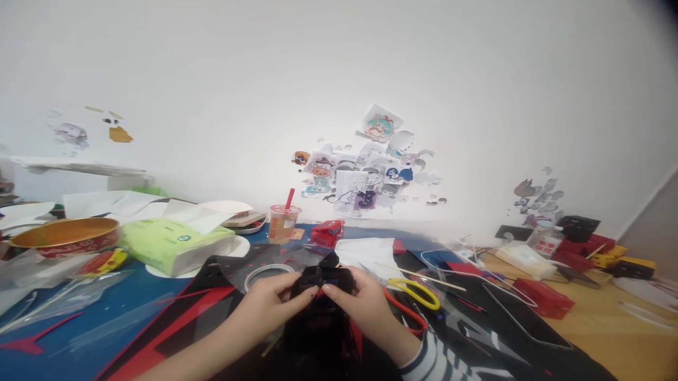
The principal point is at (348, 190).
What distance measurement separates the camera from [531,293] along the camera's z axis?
0.442 metres

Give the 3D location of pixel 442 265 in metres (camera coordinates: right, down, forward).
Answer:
(0.278, 0.297, 0.500)

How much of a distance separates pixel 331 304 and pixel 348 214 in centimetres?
46.7

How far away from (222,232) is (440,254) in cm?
64.0

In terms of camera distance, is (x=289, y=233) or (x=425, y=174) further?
(x=425, y=174)

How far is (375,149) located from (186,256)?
0.623 m

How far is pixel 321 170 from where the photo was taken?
24.67 inches

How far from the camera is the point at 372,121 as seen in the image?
59.1 centimetres

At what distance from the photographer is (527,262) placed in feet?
2.128

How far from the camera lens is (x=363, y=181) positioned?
65.0 centimetres

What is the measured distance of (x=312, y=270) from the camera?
227 millimetres

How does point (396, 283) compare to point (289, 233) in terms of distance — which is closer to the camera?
point (396, 283)

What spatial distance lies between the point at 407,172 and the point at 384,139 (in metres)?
0.187

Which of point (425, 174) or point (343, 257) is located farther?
point (425, 174)

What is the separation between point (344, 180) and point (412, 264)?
0.411 meters

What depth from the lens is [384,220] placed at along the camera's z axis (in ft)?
2.365

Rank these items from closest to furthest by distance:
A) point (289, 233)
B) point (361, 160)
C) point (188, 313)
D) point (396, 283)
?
point (188, 313) → point (396, 283) → point (289, 233) → point (361, 160)

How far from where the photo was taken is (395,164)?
64.8 centimetres

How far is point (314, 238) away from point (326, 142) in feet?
1.414

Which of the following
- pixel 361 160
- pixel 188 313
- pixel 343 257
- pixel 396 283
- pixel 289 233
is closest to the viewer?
pixel 188 313

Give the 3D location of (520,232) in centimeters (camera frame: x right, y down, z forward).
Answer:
(87.2, 29.3, 86.2)

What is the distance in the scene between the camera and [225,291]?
0.979ft

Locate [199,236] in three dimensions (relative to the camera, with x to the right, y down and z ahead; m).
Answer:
(-0.299, 0.123, 0.338)
